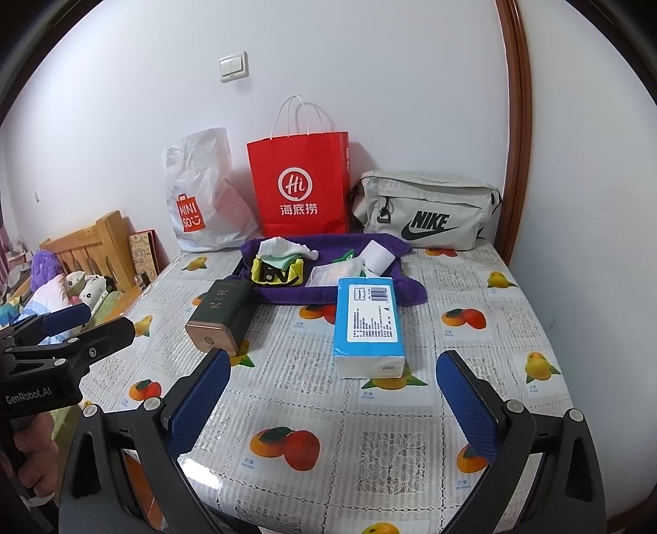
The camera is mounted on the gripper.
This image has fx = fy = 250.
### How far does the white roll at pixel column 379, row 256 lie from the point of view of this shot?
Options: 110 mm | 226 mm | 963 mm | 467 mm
467 mm

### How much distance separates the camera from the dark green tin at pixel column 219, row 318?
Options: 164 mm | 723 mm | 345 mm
345 mm

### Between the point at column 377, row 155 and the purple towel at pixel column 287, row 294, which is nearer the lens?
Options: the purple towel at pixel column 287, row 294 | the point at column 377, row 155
the purple towel at pixel column 287, row 294

